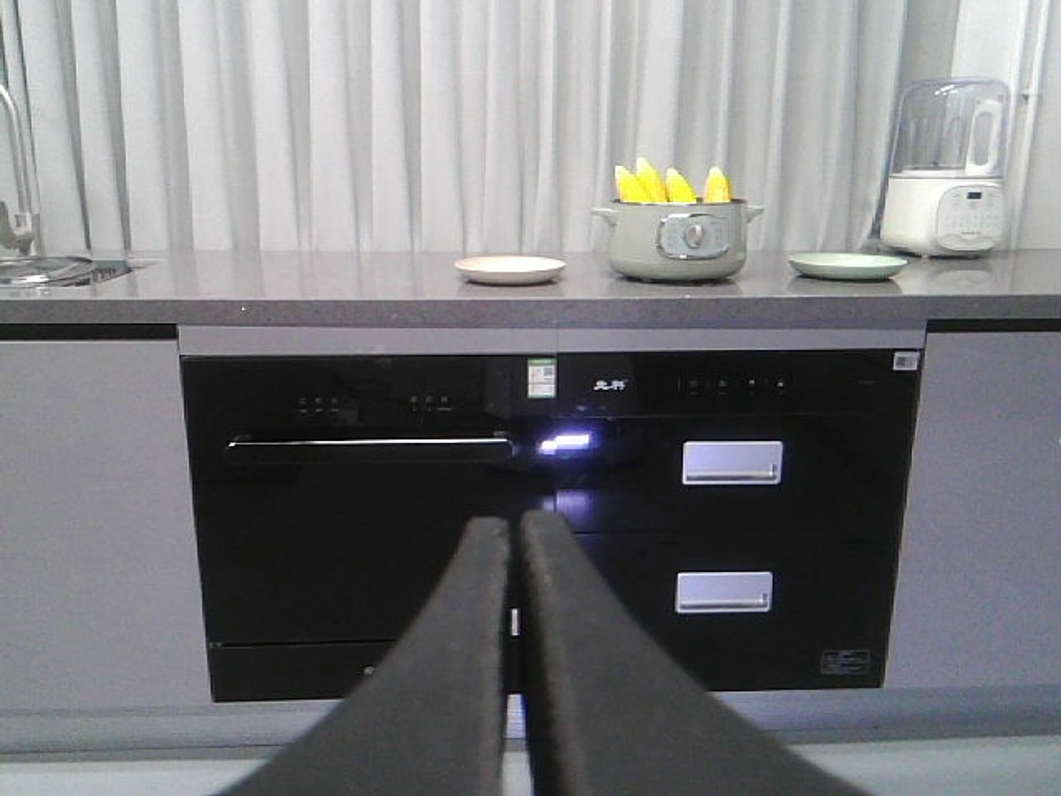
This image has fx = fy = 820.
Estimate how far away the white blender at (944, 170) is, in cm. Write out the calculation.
True size ≈ 36.0 cm
Edge pixels: (944, 80), (944, 254)
Size in the image = 254 - 80 = 174 px
Depth = focal length · true size / size in the image = 820 · 36.0 / 174 = 169.7 cm
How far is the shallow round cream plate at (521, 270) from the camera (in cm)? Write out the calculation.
True size ≈ 17.4 cm
Edge pixels: (458, 270), (561, 270)
Size in the image = 561 - 458 = 103 px
Depth = focal length · true size / size in the image = 820 · 17.4 / 103 = 138.5 cm
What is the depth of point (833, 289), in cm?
134.2
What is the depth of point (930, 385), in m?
1.335
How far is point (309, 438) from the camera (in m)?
1.312
